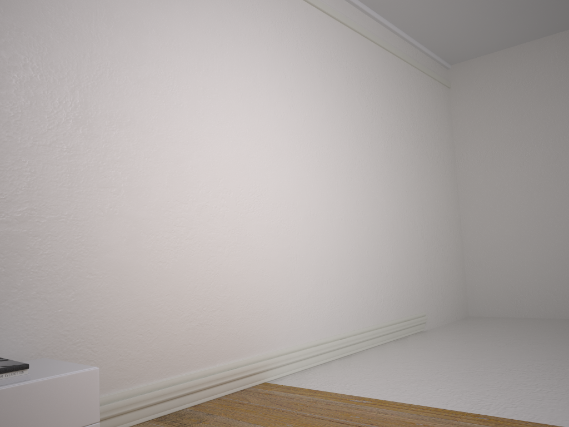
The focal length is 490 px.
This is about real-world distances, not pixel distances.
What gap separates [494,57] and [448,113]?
841 millimetres

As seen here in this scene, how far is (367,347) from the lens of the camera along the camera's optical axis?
422 centimetres

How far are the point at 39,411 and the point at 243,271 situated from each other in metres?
1.63

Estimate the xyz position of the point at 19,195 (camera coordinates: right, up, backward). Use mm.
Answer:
(-1263, 80, -2185)

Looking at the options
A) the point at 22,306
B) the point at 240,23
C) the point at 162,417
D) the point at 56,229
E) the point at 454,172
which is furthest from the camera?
the point at 454,172

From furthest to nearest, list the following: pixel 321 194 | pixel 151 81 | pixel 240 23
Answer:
pixel 321 194 → pixel 240 23 → pixel 151 81

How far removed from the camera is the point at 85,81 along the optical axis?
8.15 feet

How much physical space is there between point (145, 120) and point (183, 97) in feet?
1.07

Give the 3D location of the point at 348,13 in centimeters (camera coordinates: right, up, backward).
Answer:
(41, 186, -458)

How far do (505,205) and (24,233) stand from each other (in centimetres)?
520

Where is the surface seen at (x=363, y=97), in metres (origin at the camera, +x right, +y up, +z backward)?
(0.56, 1.10, -4.64)

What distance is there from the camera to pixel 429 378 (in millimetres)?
3148

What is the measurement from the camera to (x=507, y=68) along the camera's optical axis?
5.94 metres

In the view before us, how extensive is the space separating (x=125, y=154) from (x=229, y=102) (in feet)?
2.92

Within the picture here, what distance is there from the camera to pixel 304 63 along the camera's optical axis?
3966 mm

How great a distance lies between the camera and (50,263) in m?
2.26

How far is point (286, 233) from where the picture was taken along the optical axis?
3571 millimetres

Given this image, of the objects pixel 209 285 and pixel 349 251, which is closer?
pixel 209 285

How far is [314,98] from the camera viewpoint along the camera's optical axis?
401 cm

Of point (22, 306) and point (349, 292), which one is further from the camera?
point (349, 292)

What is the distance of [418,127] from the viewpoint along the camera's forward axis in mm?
5528

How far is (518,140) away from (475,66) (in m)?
1.11
